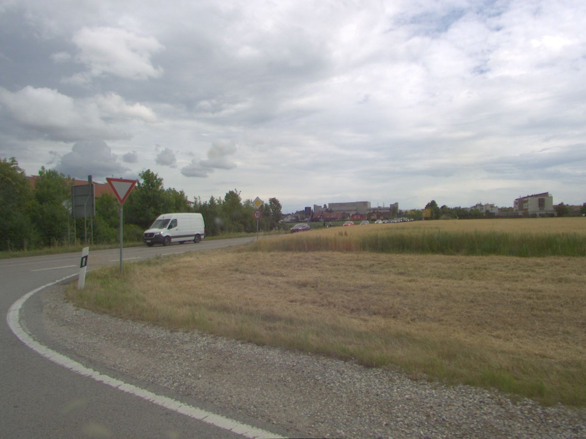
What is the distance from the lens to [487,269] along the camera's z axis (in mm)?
11264

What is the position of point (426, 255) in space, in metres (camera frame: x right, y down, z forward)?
(5.76, 1.50, 15.37)

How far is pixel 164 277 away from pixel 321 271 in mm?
4709

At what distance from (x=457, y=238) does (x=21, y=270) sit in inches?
683

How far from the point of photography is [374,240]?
59.0 ft

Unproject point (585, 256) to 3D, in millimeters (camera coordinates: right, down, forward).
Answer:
(11670, 1427, 14010)

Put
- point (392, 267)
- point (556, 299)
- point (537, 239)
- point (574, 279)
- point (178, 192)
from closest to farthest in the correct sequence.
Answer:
point (556, 299) → point (574, 279) → point (392, 267) → point (537, 239) → point (178, 192)

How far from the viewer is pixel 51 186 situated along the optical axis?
36.5 m

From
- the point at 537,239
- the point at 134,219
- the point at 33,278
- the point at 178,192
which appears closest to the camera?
the point at 33,278

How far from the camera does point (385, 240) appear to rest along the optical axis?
17668mm

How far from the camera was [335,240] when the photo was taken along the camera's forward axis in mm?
18312

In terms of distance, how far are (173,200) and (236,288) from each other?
3842 centimetres

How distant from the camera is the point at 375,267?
1205cm

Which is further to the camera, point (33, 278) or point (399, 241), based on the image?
point (399, 241)

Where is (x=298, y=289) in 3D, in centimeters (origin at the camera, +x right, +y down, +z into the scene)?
(13, 164, 866)

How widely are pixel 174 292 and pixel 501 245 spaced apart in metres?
14.0

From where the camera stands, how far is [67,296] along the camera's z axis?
24.7 feet

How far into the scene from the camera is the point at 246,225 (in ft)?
198

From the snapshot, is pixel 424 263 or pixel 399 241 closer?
pixel 424 263

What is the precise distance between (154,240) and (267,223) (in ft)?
124

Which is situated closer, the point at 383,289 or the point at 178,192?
the point at 383,289

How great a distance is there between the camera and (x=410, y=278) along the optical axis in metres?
10.1

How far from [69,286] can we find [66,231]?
28.0m
